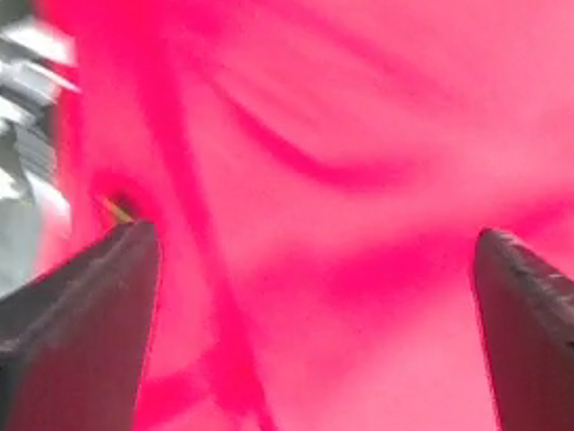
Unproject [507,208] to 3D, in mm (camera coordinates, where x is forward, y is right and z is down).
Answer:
(314, 85, -3)

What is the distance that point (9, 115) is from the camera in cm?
25.3

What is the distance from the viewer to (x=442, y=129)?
298mm

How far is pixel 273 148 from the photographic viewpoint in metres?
0.279

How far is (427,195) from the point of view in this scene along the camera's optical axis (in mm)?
303

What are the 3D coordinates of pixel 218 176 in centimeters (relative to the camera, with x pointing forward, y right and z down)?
(27.4, -2.2, -1.3)

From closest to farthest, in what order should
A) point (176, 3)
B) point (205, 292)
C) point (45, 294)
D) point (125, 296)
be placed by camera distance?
point (45, 294)
point (125, 296)
point (176, 3)
point (205, 292)

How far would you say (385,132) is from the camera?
0.292 m

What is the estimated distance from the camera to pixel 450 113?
297 mm

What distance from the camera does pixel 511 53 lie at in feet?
0.992

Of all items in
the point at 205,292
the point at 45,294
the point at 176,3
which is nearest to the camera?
the point at 45,294

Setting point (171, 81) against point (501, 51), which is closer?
point (171, 81)

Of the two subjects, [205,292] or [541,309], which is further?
[205,292]

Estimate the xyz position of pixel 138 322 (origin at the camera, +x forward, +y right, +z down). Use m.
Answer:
(0.141, -0.025, 0.018)

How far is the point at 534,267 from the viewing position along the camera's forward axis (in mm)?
122

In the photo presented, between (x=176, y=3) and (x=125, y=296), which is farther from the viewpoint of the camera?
(x=176, y=3)

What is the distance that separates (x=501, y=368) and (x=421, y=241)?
0.172m

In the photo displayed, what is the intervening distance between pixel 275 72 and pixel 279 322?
0.289ft

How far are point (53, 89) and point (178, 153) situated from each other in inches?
1.70

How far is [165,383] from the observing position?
0.943 feet

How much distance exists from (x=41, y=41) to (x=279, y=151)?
0.276 ft

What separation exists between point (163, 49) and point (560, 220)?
0.170 meters

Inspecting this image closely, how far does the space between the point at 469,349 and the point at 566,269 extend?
0.168ft
